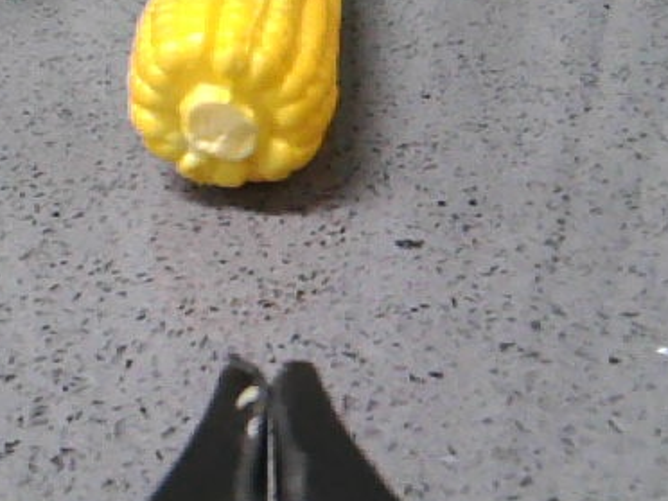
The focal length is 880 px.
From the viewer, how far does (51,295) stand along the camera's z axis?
192 millimetres

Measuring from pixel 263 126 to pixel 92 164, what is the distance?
58mm

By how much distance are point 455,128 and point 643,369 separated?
0.293ft

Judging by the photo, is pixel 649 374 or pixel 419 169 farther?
pixel 419 169

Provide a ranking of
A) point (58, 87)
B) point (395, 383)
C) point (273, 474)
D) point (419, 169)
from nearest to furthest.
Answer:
point (273, 474) < point (395, 383) < point (419, 169) < point (58, 87)

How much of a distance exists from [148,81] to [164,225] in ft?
0.12

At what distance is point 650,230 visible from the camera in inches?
8.40

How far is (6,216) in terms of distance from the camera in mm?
212

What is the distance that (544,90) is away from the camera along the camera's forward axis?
260 millimetres

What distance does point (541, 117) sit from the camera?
0.25m

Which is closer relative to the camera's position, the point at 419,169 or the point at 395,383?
the point at 395,383

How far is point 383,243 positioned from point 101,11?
0.496 ft

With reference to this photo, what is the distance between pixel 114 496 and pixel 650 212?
0.462ft

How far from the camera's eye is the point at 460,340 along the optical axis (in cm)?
18.6

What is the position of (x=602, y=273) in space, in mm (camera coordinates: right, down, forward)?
(59, 5, 202)

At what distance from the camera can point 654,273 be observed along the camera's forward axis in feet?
0.66

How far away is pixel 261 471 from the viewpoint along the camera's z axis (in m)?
0.09

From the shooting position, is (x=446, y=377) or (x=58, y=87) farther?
(x=58, y=87)

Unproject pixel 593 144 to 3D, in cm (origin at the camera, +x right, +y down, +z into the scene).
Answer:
(6.9, -2.9, 24.0)

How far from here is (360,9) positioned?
29.9 centimetres

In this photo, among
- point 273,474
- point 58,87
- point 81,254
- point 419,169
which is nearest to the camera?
point 273,474

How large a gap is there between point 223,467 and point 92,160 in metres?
0.16

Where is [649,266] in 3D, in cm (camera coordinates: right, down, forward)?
(7.0, 0.3, 20.4)
